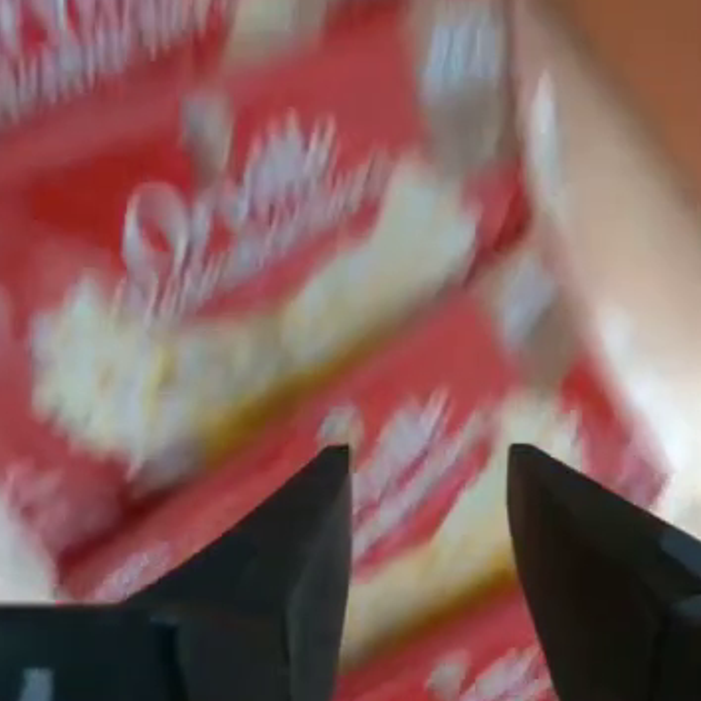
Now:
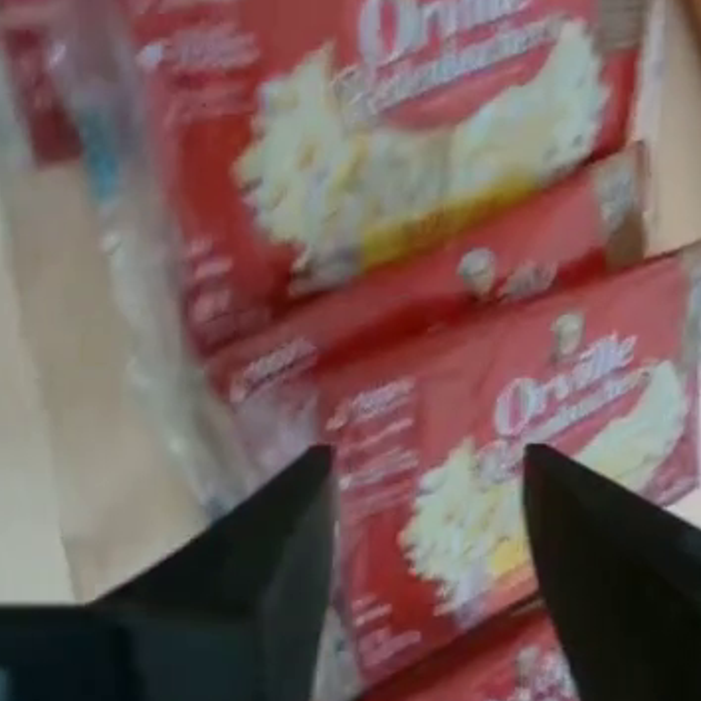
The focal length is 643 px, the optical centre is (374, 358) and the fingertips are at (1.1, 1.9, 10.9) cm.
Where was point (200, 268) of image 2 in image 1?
[25, 493]
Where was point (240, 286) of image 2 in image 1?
[76, 499]
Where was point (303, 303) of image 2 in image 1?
[154, 503]
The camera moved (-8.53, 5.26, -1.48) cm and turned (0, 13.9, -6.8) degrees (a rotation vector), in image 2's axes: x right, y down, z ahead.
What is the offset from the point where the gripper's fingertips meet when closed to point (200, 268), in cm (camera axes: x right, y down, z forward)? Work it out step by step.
In image 1: (25, 493)
Lens distortion: small
Without the rotation = (25, 493) rotated by (0, -13.9, 6.8) degrees = (-230, 458)
Parallax in x = -230 - 200 = -430 px
Pixels from centre = -230 - 374 = -604 px
Depth = (focal length * move right - pixels from centre * move ahead) / parallax = (643 * (-8.53) - (-604) * (-1.48)) / (-430) = (-5484.79 - 893.92) / (-430) = -6378.71 / (-430) = 14.8 cm
Right of the camera = (x - centre x) * depth / focal length = (200 - 374) * 14.8 / 643 = -4.0 cm
Down from the camera = (y - centre y) * depth / focal length = (268 - 358) * 14.8 / 643 = -2.1 cm
From the fingertips = (right, down, depth) - fingertips = (-4.0, -2.1, 14.8) - (1.1, 1.9, 10.9) = (-5.1, -4.0, 3.9) cm
Between the fingers? no
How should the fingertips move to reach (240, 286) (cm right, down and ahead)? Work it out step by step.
In image 1: (76, 499)
Lens distortion: small
Without the rotation = (76, 499) rotated by (0, -13.9, 6.8) degrees = (-161, 470)
Parallax in x = -161 - 240 = -401 px
Pixels from centre = -161 - 374 = -535 px
Depth = (focal length * move right - pixels from centre * move ahead) / parallax = (643 * (-8.53) - (-535) * (-1.48)) / (-401) = (-5484.79 - 791.8) / (-401) = -6276.59 / (-401) = 15.7 cm
Right of the camera = (x - centre x) * depth / focal length = (240 - 374) * 15.7 / 643 = -3.3 cm
Down from the camera = (y - centre y) * depth / focal length = (286 - 358) * 15.7 / 643 = -1.8 cm
From the fingertips = (right, down, depth) - fingertips = (-3.3, -1.8, 15.7) - (1.1, 1.9, 10.9) = (-4.4, -3.7, 4.8) cm
Between the fingers? no
